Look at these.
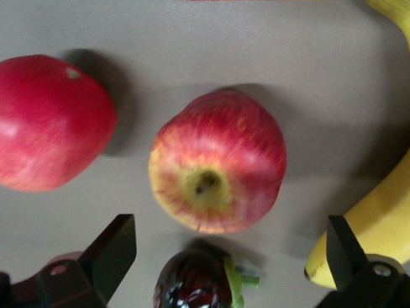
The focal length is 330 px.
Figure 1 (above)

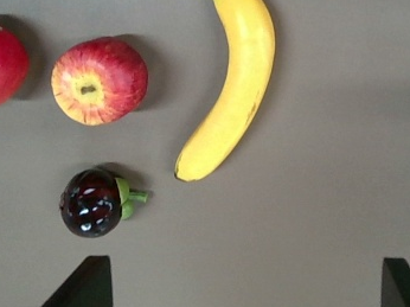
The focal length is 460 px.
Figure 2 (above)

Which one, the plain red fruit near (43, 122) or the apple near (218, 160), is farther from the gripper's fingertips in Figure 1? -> The plain red fruit
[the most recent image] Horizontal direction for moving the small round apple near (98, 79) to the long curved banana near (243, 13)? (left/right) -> Right
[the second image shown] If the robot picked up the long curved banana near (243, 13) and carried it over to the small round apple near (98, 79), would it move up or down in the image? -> Down
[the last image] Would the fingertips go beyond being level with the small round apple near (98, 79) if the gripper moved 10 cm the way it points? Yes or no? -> No
